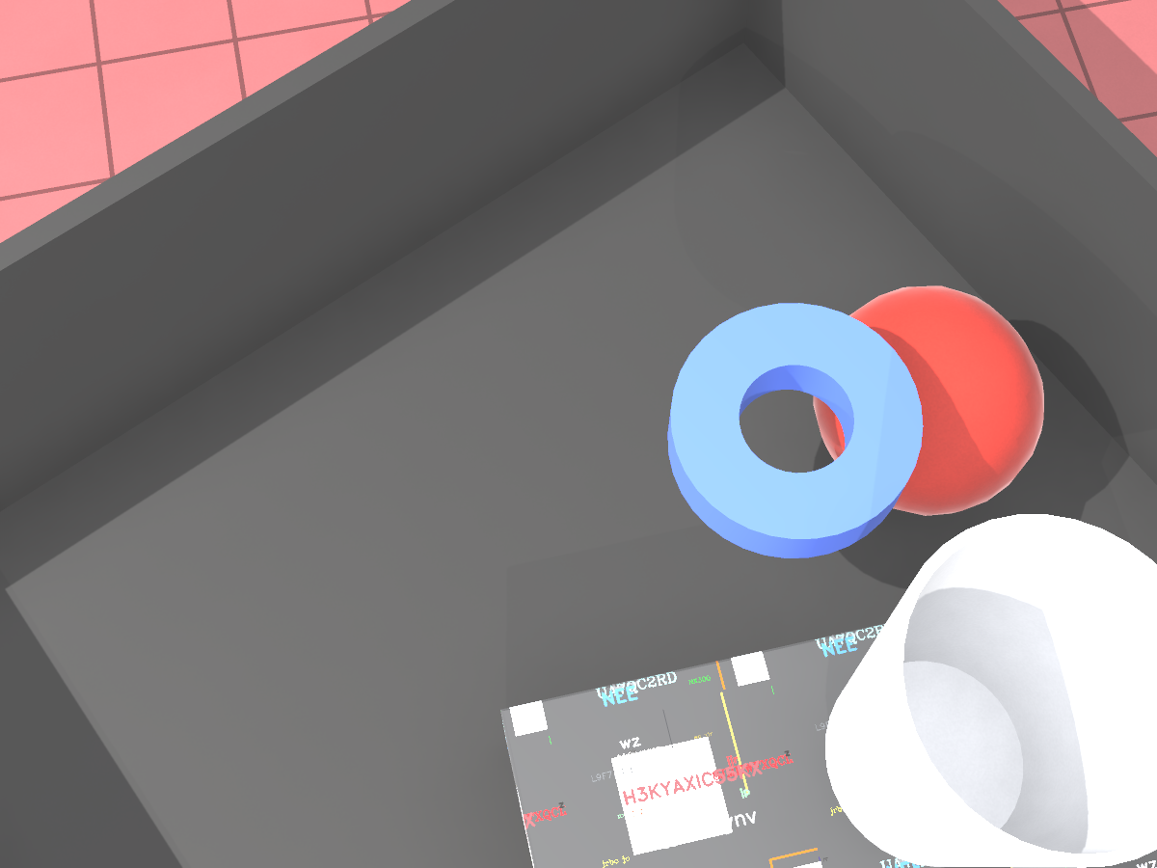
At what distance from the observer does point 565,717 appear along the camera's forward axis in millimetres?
511

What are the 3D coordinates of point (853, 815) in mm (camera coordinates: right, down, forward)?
(74, 103, 482)

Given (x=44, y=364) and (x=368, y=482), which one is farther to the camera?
(x=368, y=482)

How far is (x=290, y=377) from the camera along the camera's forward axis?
1.955ft

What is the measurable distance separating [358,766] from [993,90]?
27.7 centimetres

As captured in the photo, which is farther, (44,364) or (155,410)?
(155,410)

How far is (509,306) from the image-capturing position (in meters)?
0.606

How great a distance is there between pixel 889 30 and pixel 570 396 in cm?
15.5

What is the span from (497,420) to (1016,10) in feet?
0.820

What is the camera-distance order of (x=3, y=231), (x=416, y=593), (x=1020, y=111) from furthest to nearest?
(x=3, y=231) → (x=416, y=593) → (x=1020, y=111)

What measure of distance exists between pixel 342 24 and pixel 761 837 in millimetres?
335

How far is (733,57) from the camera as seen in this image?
2.118ft

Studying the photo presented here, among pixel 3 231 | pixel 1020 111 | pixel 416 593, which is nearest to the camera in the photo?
pixel 1020 111

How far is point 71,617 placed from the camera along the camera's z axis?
563 millimetres

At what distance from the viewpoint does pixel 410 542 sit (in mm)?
572

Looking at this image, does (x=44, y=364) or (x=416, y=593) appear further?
(x=416, y=593)

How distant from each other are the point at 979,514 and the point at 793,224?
0.395 feet

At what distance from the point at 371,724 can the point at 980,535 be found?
208 mm

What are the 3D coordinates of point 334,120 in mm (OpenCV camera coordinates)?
(-71, -92, 523)

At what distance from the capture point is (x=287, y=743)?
54.7 cm

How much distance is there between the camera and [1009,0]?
2.160 ft

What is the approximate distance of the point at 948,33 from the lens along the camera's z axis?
0.530 meters

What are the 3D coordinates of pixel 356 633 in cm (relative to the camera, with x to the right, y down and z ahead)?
(-6.9, 6.2, 56.0)
